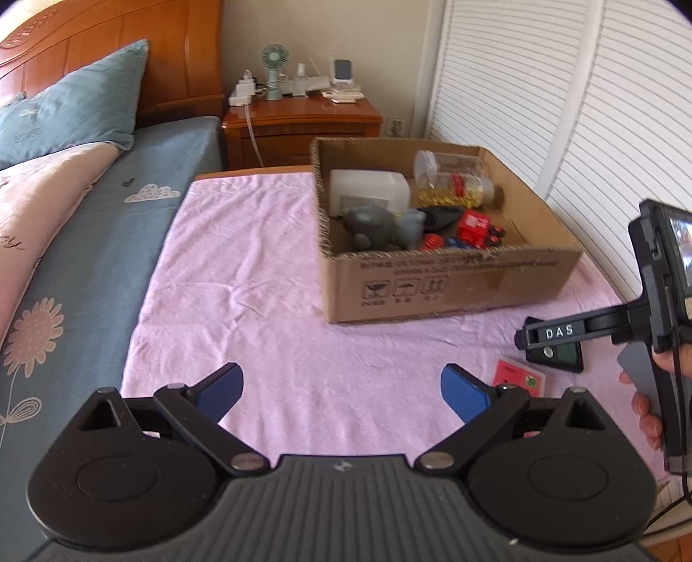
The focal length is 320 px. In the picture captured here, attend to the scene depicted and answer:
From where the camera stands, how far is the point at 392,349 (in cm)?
25.9

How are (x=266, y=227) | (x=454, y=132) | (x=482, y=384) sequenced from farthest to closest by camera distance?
1. (x=454, y=132)
2. (x=266, y=227)
3. (x=482, y=384)

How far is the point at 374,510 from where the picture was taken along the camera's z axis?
4.6 cm

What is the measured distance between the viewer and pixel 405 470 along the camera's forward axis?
0.185ft

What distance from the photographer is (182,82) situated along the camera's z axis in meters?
0.801

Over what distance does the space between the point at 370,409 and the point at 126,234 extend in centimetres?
50.9

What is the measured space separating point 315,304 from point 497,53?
0.968m

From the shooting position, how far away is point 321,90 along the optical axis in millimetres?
1000

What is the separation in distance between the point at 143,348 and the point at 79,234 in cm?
42.9

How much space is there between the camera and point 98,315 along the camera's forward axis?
352mm

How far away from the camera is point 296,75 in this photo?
35.50 inches

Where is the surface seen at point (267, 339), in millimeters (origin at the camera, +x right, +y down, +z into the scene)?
(-63, 40, 260)

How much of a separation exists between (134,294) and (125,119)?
2.193ft

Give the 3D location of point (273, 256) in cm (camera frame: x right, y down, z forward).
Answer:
(-7.1, -3.5, 32.6)

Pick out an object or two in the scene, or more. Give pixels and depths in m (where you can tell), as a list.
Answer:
- red card (519, 376)
- wooden nightstand (303, 121): 0.834 m
- cardboard box (450, 285): 0.251 m

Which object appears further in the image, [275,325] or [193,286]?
[193,286]

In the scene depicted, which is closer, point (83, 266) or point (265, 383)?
point (265, 383)

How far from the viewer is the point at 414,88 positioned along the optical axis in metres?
1.155
